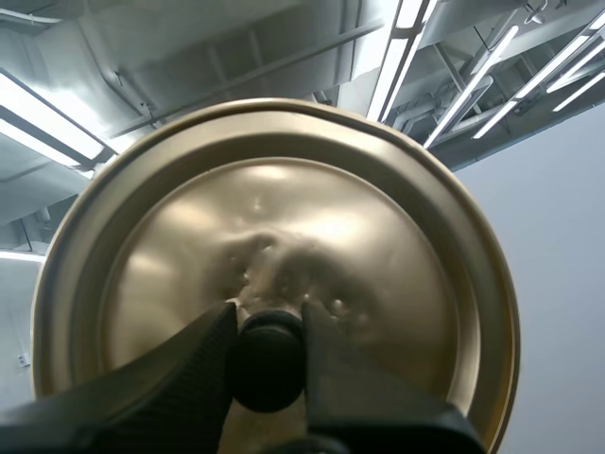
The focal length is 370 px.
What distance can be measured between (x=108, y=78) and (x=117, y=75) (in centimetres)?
5.7

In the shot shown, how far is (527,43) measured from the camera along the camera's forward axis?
113.46 inches

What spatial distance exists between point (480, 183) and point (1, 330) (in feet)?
11.483

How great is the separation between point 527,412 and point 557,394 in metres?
0.042

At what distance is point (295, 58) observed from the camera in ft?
7.463

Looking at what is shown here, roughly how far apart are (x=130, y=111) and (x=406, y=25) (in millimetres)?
1857

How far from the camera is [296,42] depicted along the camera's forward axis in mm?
2171

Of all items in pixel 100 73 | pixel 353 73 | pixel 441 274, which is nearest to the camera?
pixel 441 274

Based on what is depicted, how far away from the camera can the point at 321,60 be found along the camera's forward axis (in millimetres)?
2347

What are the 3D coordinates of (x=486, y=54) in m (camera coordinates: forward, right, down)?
(2.929, 1.425, -1.382)

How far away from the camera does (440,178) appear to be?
0.137 m

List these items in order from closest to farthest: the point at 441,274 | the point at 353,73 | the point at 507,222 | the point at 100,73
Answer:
the point at 441,274 → the point at 507,222 → the point at 100,73 → the point at 353,73

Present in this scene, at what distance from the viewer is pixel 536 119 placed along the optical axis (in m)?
4.197

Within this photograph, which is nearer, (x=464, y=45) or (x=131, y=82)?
(x=131, y=82)

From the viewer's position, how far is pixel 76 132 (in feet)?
3.731

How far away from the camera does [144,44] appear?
6.274 feet

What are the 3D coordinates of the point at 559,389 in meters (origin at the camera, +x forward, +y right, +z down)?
(0.434, 0.298, 0.195)

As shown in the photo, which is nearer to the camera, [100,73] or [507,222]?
[507,222]

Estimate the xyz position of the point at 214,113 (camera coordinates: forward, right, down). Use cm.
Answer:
(14.1, -3.7, -4.3)

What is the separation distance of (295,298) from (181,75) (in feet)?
7.644

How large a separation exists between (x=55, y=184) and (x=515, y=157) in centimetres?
304.9

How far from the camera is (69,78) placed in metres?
1.954

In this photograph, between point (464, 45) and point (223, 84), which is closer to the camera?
point (223, 84)
